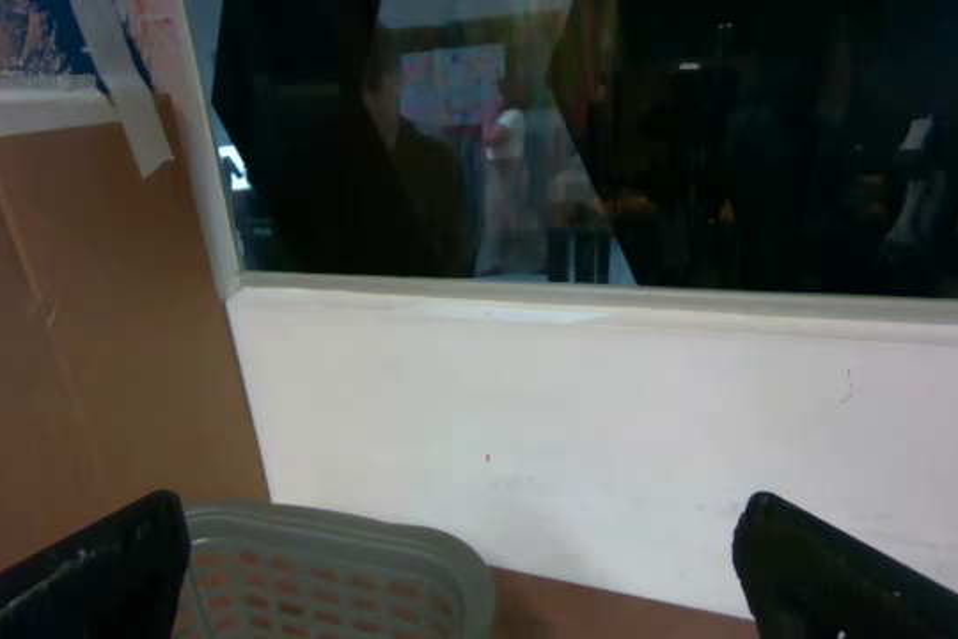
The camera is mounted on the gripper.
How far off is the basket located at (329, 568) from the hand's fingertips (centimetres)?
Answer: 39.9
